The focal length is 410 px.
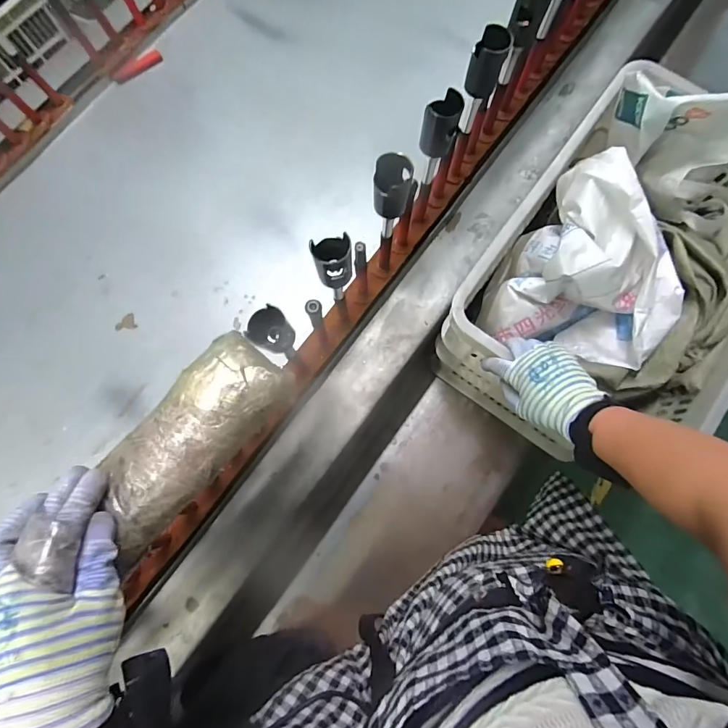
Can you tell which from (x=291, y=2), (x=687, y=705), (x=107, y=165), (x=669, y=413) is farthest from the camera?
(x=291, y=2)

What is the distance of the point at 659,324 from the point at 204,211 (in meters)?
0.76

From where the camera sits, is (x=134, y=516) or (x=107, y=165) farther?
(x=107, y=165)

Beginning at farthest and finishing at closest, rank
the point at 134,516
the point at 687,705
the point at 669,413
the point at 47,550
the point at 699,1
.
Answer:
the point at 699,1, the point at 669,413, the point at 134,516, the point at 47,550, the point at 687,705

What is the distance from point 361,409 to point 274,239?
1.126ft

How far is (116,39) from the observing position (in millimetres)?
808

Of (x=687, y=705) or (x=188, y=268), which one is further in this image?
(x=188, y=268)

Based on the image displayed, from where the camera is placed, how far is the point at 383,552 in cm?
78.9

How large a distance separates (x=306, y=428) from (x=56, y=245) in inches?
20.35

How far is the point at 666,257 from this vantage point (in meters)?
0.56

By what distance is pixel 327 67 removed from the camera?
0.83 m

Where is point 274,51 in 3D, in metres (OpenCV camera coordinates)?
(-0.179, -0.629, 0.838)

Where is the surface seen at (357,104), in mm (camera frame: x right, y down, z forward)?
(-11, -509, 813)

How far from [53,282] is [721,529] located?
893 mm

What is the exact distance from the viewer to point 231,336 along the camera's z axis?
0.36 m

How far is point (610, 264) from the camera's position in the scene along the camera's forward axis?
20.22 inches

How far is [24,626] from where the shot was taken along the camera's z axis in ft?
0.82

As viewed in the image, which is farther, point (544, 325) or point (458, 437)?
point (458, 437)

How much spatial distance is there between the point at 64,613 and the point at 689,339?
740 mm

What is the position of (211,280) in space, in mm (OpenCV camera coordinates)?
(-260, -143, 717)

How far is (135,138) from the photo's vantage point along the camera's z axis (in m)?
0.76

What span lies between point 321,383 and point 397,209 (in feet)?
0.93

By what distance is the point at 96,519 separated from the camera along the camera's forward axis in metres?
0.30
